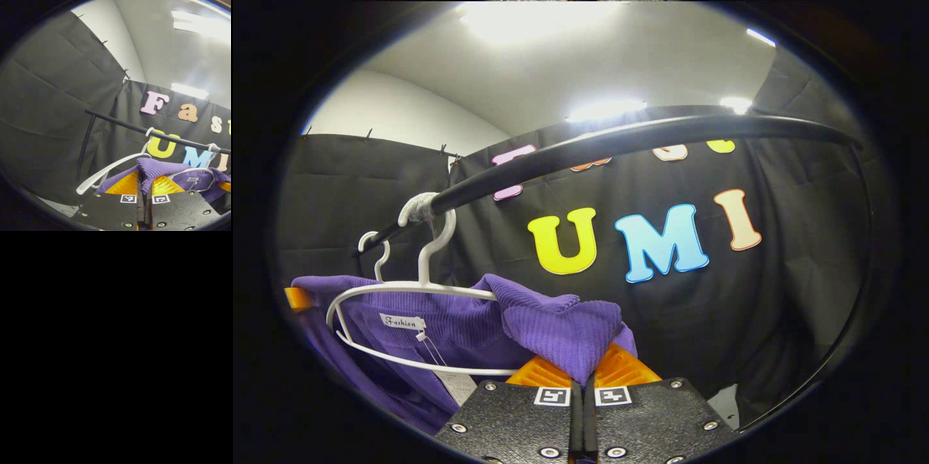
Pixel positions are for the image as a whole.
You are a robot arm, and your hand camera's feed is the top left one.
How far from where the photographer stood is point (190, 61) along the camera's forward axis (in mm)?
1785

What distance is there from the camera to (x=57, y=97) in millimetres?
765

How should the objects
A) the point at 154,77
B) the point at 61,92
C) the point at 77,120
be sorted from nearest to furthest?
the point at 61,92, the point at 77,120, the point at 154,77

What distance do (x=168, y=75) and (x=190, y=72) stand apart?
2.708 feet

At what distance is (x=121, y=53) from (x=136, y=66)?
936 mm

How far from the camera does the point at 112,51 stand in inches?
60.98

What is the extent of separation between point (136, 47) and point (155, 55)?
0.615m

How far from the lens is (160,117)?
1.124 metres

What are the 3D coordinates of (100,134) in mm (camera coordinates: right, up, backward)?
(-176, -241, -1140)

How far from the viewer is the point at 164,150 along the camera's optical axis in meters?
0.929

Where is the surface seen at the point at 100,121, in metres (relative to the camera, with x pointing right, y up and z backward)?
(-0.172, -0.075, -1.156)

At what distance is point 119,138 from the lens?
108.8 cm

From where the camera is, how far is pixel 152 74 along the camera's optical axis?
3.199 meters

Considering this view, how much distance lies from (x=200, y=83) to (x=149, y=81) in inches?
78.29

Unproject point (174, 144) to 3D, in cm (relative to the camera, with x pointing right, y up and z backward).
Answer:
(61.4, -36.6, -92.9)

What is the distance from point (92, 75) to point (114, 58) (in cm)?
55.5

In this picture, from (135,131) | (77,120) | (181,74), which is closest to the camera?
(77,120)

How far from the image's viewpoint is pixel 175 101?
3.839 feet

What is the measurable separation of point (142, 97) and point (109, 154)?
931mm

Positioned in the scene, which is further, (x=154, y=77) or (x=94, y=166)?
(x=154, y=77)

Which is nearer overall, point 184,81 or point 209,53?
point 209,53

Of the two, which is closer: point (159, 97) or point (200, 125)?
point (200, 125)

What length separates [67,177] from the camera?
77.6 cm
